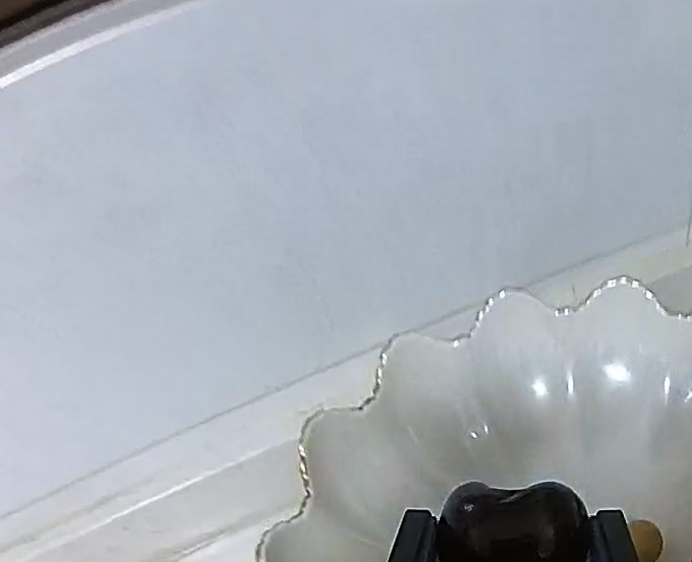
- the point at column 545, row 261 distance to camera: 334 mm
- nearest to cam (the point at column 333, row 217|the point at column 45, row 255): the point at column 45, row 255
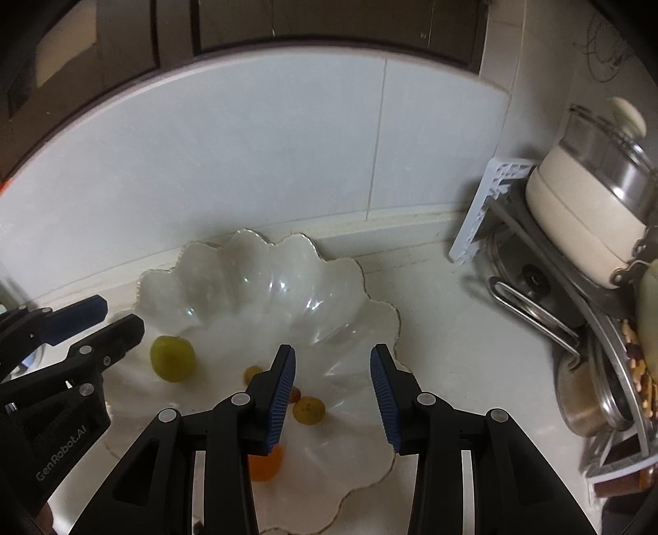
- the point at column 214, row 396 distance to camera: 212 mm
- nearest to cam (the point at column 390, row 312|the point at column 249, row 354): the point at column 390, row 312
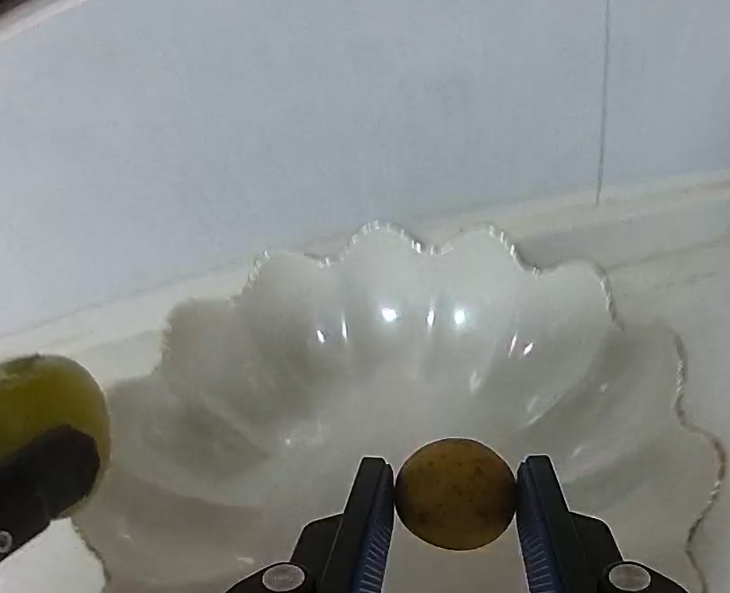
- the point at column 354, row 3 distance to camera: 249 mm
